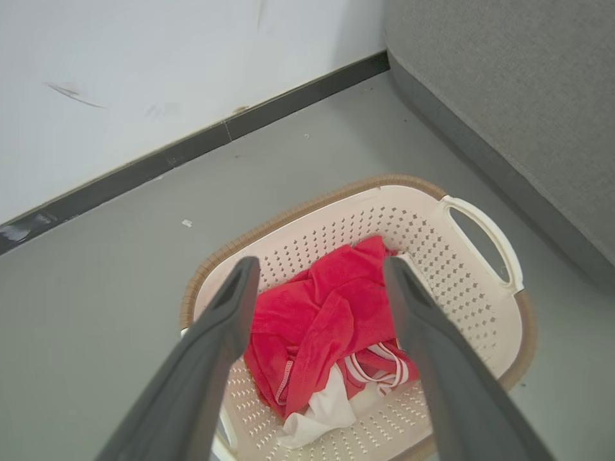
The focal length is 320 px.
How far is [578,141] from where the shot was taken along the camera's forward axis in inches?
10.82

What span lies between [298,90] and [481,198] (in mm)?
341

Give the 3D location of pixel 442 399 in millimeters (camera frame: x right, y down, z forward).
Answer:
(27, 34, 62)

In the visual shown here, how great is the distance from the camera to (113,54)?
348mm

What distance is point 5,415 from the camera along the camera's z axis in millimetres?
388

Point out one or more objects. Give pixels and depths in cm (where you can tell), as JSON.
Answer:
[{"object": "basket", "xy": [498, 243]}, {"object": "clothing", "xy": [328, 320], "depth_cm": 35.9}]

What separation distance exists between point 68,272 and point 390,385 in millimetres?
457

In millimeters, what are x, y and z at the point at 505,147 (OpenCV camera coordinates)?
(234, -97, 354)

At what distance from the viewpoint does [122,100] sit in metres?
0.397

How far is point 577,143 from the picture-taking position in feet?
0.909

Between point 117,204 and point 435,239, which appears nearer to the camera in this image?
point 435,239

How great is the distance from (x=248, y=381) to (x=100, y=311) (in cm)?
23.9

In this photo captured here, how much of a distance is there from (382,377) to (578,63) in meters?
0.356

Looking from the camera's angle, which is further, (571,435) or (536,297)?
(536,297)

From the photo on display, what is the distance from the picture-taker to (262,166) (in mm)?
513

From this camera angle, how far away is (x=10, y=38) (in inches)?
11.40

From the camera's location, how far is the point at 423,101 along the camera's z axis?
1.501ft

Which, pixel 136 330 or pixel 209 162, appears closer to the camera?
pixel 136 330
